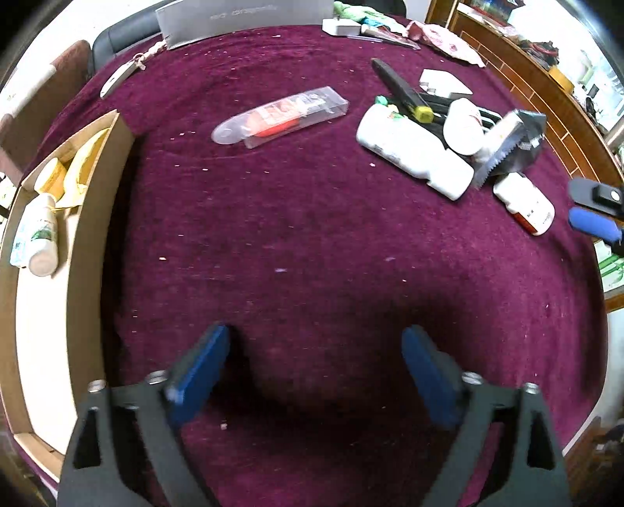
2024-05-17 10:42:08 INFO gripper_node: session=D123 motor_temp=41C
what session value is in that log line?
The session value is D123.
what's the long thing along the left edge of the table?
It's an open cardboard box with a few items at its far end.
If I'm looking through this camera, how far away is point (114, 191), in cm? Return JSON.
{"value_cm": 13.5}
Report the point-to-point distance between point (234, 323) and the long white bottle at pixel (413, 152). Use cm. Return JSON.
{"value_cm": 15.0}
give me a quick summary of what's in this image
A gripper with blue-padded fingers is over a table with a dark purple-red cloth, with an open cardboard box on the left and bottles and other small items toward the top and right.
